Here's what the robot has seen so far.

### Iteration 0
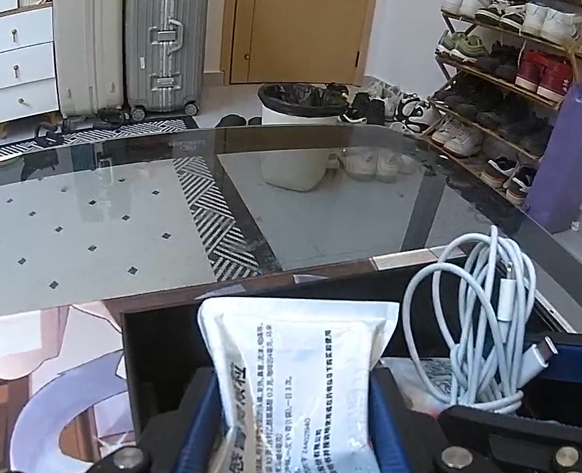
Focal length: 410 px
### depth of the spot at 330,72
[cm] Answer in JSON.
{"result_cm": 248.3}

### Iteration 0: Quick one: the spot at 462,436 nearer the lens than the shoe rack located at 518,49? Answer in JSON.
{"result": true}

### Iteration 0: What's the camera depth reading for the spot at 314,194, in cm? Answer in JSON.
{"result_cm": 40.8}


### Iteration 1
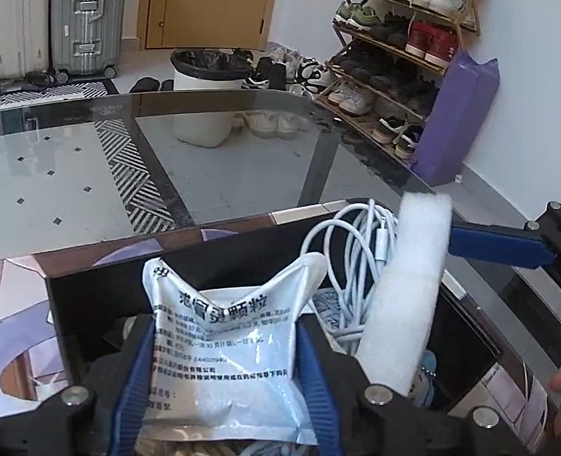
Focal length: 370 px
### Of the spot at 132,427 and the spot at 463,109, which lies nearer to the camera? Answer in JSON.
{"result": "spot at 132,427"}

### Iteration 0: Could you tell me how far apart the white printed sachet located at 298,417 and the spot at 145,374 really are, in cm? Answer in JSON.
{"result_cm": 6.2}

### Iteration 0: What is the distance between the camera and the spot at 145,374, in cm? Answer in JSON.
{"result_cm": 13.8}

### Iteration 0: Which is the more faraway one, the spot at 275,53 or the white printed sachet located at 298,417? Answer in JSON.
{"result": "spot at 275,53"}

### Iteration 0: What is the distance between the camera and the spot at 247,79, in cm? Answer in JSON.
{"result_cm": 231.3}

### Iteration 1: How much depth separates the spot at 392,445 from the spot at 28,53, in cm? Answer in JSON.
{"result_cm": 120.7}

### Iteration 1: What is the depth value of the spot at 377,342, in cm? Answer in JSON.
{"result_cm": 12.6}

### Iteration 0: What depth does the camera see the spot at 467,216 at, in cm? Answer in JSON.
{"result_cm": 40.4}

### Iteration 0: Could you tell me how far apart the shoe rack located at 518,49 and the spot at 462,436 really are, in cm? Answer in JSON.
{"result_cm": 172.4}

